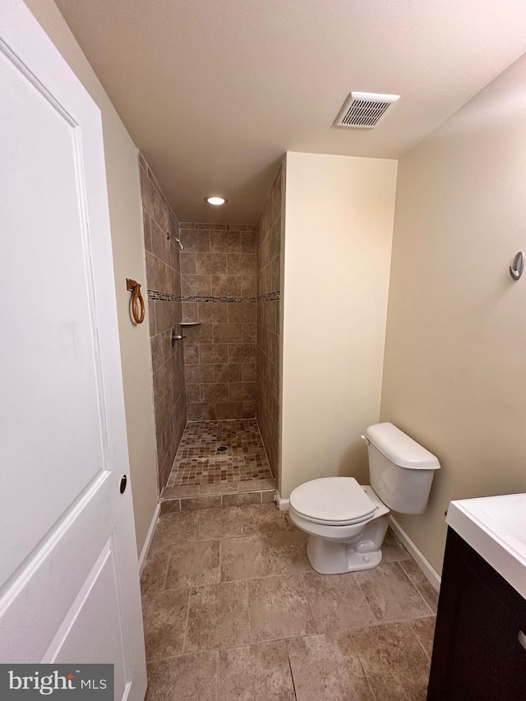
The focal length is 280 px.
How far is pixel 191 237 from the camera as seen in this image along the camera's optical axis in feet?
10.2

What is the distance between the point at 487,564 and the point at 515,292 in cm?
93

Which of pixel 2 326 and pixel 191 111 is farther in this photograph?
pixel 191 111

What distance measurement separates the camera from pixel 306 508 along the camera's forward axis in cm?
149

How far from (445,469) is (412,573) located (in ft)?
2.24

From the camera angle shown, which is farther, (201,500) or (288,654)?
(201,500)

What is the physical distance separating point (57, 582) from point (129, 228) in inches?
58.4

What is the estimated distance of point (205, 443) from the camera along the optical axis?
9.54ft

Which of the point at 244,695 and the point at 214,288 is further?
the point at 214,288

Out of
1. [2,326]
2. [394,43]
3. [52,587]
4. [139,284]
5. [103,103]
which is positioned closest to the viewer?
[2,326]

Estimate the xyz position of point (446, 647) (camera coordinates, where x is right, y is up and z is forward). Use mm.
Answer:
(575, -929, 874)

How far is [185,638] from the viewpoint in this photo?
125 centimetres

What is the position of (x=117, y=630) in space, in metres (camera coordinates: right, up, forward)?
(-0.43, -0.82, 0.82)

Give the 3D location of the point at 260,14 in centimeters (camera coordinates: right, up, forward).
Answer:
(-1, 103, 85)

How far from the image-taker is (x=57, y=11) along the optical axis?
0.84m

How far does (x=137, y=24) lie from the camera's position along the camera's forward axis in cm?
88

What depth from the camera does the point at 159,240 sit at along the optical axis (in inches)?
83.9

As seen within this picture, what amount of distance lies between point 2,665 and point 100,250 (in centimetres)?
83

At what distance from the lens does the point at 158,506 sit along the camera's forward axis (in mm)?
1966

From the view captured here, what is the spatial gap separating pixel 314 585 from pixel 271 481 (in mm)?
776

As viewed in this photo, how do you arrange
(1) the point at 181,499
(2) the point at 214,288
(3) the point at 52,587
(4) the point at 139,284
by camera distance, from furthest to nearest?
(2) the point at 214,288 > (1) the point at 181,499 > (4) the point at 139,284 > (3) the point at 52,587

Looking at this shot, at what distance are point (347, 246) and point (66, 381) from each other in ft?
5.55

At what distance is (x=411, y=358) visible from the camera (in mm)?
1646
